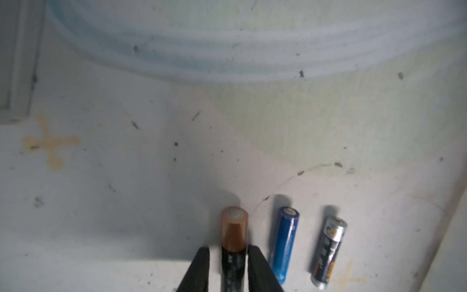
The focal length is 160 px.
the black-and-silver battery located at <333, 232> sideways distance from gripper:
57 millimetres to the right
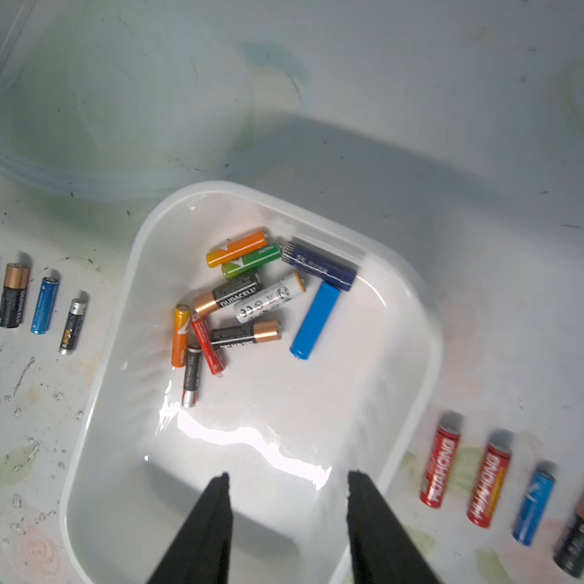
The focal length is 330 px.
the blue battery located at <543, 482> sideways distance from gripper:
160 millimetres to the right
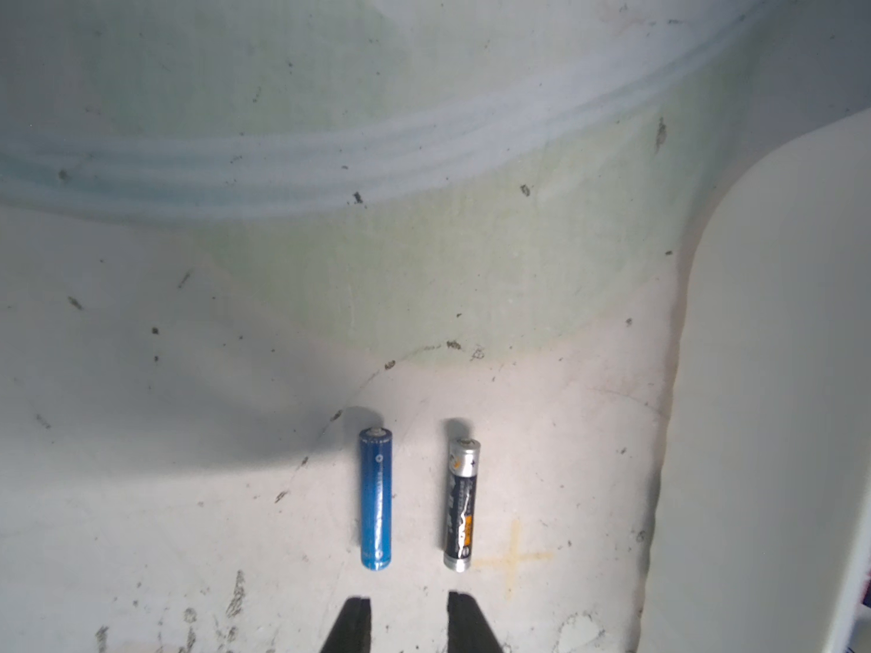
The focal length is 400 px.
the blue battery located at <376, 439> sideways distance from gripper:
11 millimetres to the left
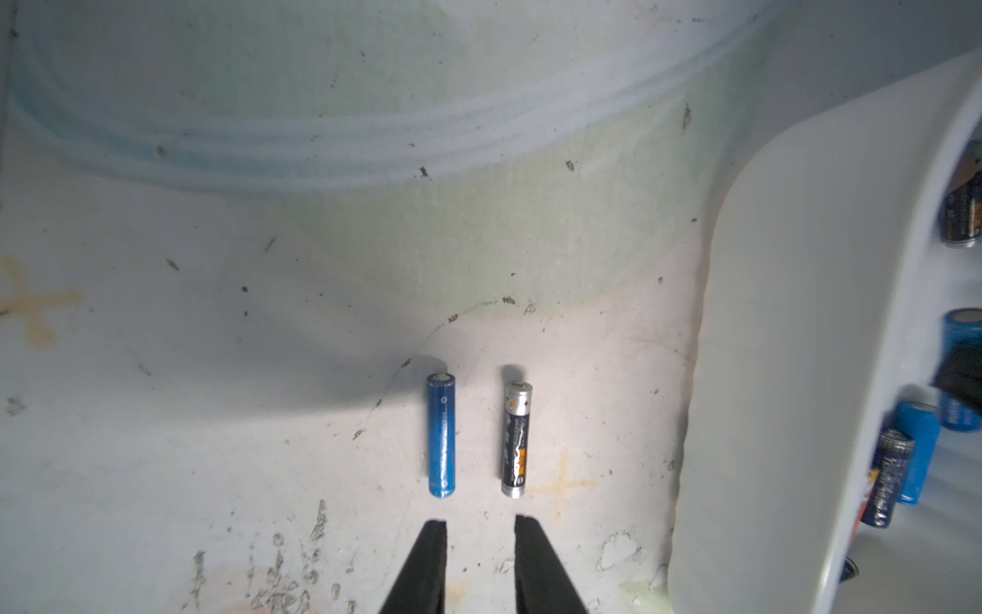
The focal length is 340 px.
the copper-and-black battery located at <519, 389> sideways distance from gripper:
14 millimetres to the right
